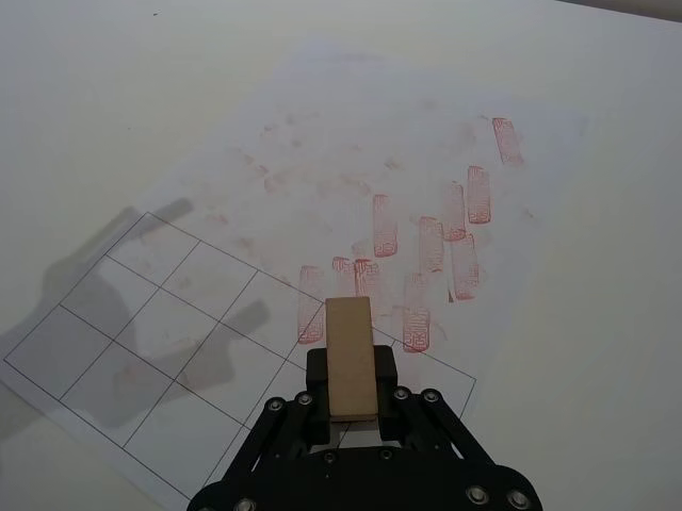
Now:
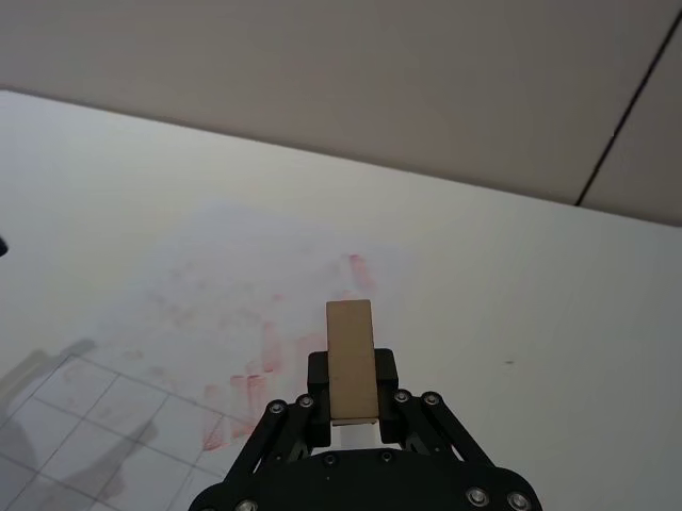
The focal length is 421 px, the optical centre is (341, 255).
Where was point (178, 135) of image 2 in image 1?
out of view
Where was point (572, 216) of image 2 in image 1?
out of view
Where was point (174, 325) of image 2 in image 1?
[264, 188]
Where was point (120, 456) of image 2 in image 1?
[202, 335]
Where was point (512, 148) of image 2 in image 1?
out of view
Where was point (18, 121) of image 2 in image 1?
out of view
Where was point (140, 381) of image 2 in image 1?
[223, 252]
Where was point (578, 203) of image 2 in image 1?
out of view
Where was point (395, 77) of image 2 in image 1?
out of view
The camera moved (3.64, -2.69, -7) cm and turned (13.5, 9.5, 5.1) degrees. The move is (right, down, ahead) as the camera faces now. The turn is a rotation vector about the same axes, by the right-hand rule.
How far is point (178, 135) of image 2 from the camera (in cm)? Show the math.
In image 1: out of view, so can't triangulate
Estimated depth: about 47.5 cm
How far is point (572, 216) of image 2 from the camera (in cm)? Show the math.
In image 1: out of view, so can't triangulate
Estimated depth: about 38.8 cm
